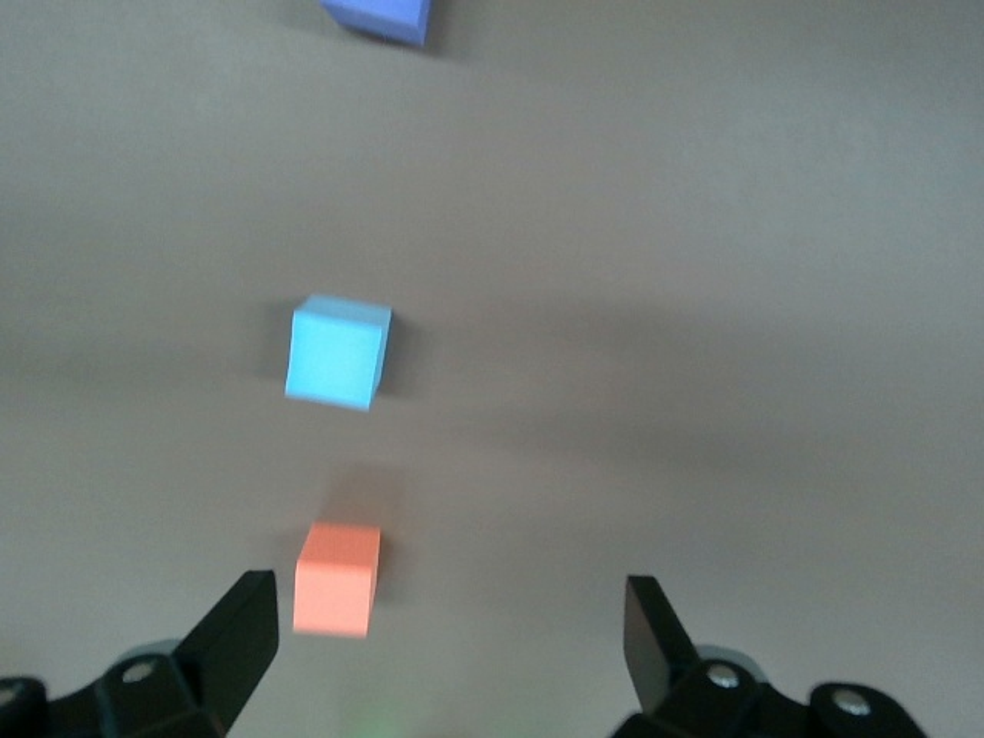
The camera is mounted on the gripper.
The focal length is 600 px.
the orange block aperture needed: 6.4cm
